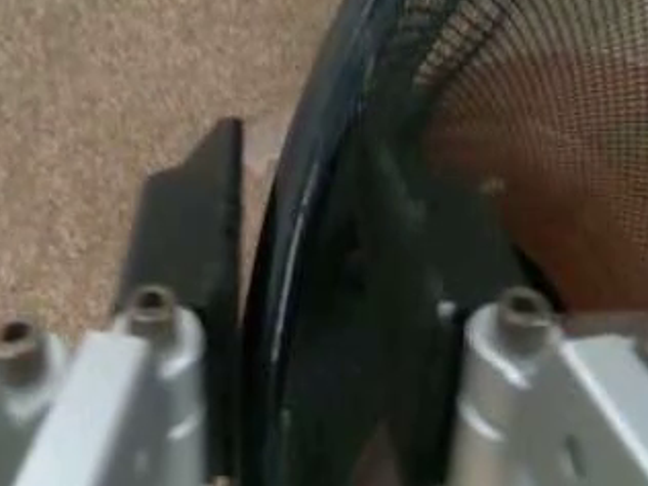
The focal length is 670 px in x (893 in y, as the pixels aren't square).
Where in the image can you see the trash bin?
(493, 85)

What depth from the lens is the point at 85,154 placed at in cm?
34.7

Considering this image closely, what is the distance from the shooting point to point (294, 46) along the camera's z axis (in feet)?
1.246

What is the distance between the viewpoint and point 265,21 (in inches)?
14.90

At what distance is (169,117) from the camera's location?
359mm

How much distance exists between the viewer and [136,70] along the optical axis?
35.9 centimetres

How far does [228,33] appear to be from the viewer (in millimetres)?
373

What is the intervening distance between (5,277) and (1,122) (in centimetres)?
6.4

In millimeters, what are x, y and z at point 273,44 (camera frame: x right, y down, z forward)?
(-29, -86, 377)

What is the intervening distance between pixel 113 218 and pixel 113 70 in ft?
0.208

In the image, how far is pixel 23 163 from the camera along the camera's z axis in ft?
1.110

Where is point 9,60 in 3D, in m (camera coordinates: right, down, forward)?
(-0.173, -0.075, 0.342)

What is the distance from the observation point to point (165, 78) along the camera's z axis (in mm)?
362
